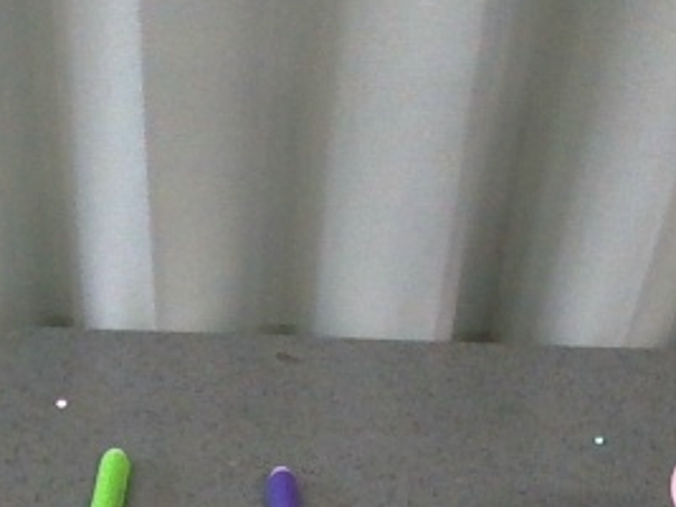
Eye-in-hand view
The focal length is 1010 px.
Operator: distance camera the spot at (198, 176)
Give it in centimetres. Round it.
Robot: From the viewpoint of this photo, the spot at (198, 176) is 59 centimetres away.
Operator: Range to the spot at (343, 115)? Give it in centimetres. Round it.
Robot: Relative to the camera, the spot at (343, 115) sits at a depth of 60 centimetres.
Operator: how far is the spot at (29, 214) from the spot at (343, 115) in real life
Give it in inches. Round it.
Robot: In the real scene, the spot at (343, 115) and the spot at (29, 214) are separated by 8 inches, point to point.
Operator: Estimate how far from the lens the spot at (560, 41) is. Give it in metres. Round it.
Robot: From the lens, the spot at (560, 41) is about 0.62 metres away.
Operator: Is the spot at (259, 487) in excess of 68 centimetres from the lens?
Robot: No.
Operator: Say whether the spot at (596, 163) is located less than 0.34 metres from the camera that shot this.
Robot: No.
